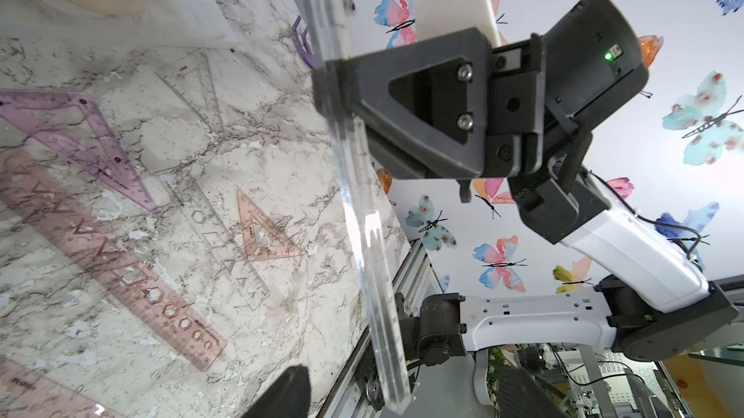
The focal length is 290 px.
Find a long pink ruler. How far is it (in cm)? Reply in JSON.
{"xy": [109, 262], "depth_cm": 22.9}
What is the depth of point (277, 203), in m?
0.39
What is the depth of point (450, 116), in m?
0.12
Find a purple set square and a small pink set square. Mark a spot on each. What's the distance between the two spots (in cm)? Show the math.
Purple set square: pixel (77, 132), depth ~ 23.6 cm
Small pink set square: pixel (260, 236), depth ~ 35.5 cm
Difference in the image plane ~ 12.7 cm
Depth difference = 35.5 - 23.6 = 11.9 cm
Distance = sqrt(difference in the image plane**2 + depth difference**2) = sqrt(12.7**2 + 11.9**2) = 17.4 cm
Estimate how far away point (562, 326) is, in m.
0.37
